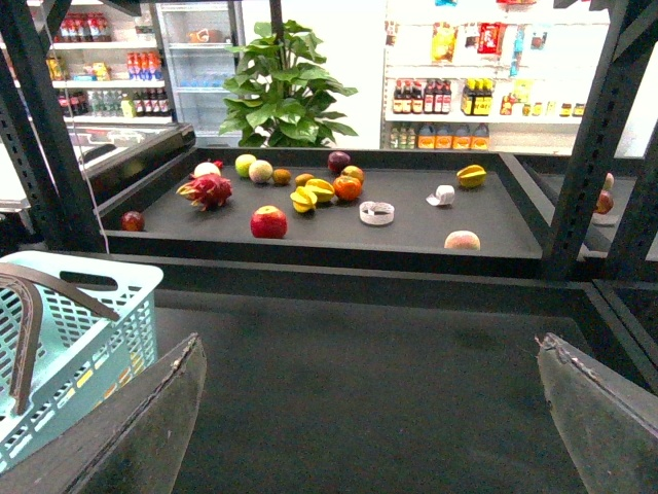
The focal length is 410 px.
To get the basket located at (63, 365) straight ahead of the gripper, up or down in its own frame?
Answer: Down.
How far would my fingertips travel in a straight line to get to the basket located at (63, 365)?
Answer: ~437 mm.
